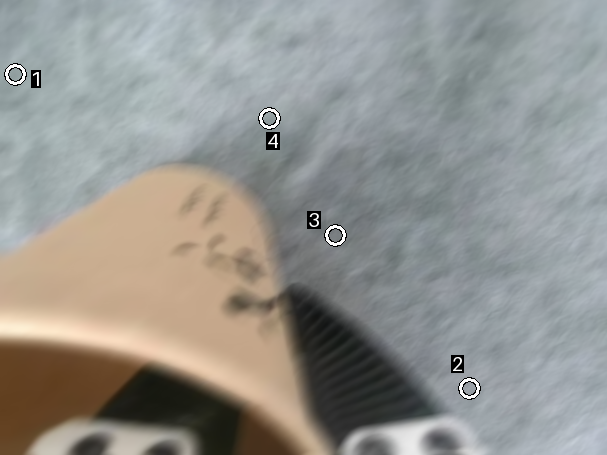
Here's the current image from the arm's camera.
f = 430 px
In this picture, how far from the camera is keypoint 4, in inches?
About 5.4 inches.

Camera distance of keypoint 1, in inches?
About 5.0 inches.

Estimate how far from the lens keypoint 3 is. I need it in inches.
About 5.6 inches.

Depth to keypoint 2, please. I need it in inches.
About 6.0 inches.

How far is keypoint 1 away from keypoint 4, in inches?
About 3.0 inches.

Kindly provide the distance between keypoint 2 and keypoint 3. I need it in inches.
About 2.9 inches.

